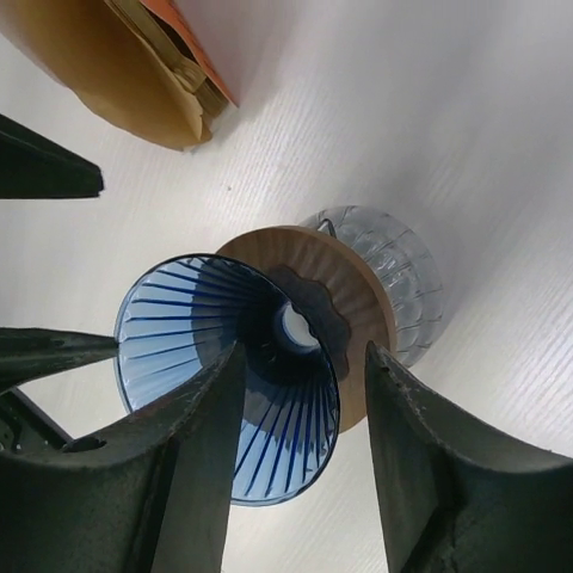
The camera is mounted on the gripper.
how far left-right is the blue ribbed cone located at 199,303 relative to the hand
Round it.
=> Roughly 0.05 m to the left for the blue ribbed cone located at 199,303.
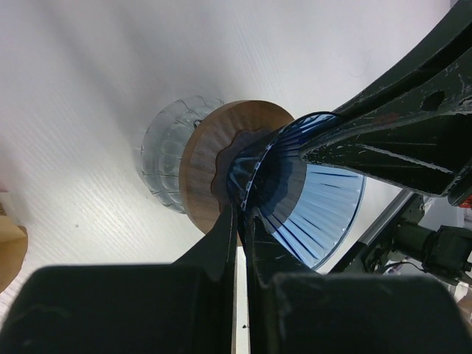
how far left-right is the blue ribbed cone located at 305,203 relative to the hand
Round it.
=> Roughly 0.04 m to the right for the blue ribbed cone located at 305,203.
